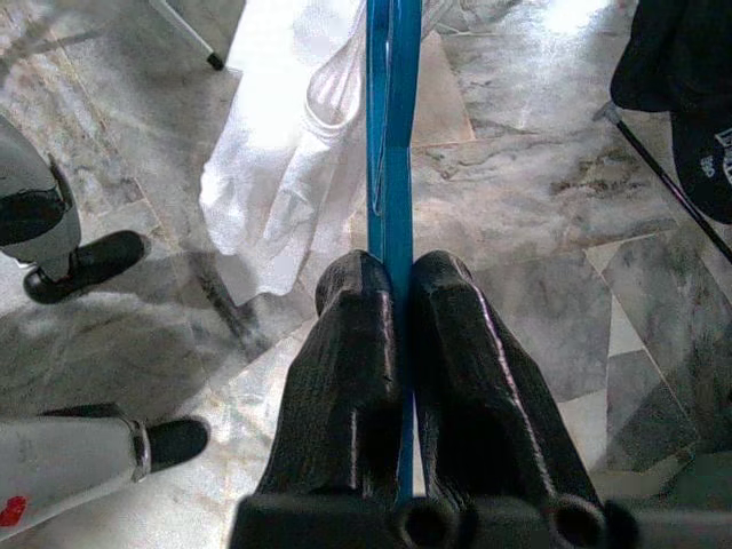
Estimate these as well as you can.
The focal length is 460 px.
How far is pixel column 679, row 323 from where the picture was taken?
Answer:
992 millimeters
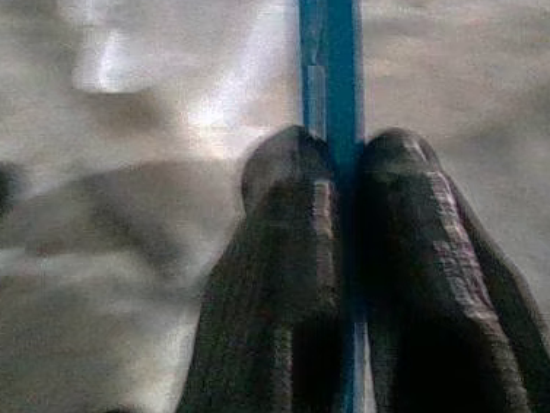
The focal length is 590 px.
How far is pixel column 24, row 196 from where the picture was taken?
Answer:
745 millimeters
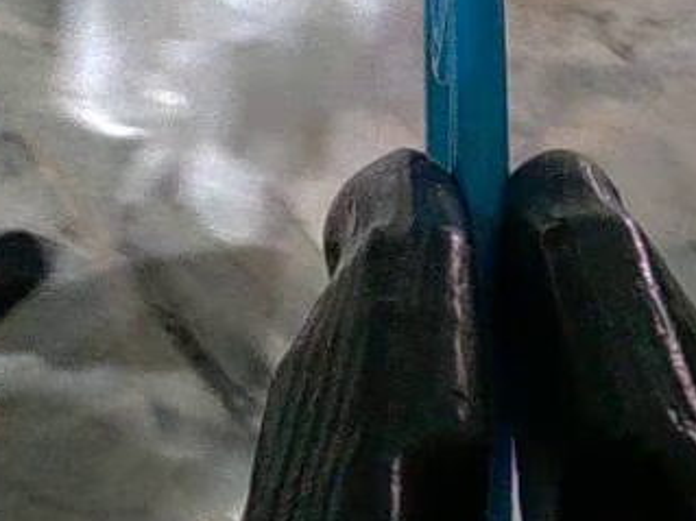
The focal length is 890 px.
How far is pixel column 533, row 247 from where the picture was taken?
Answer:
75 millimeters
